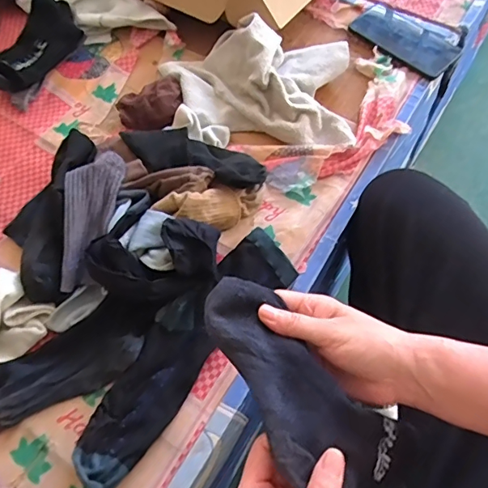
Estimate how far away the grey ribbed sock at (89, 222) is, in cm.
53.9
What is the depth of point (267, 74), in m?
0.616
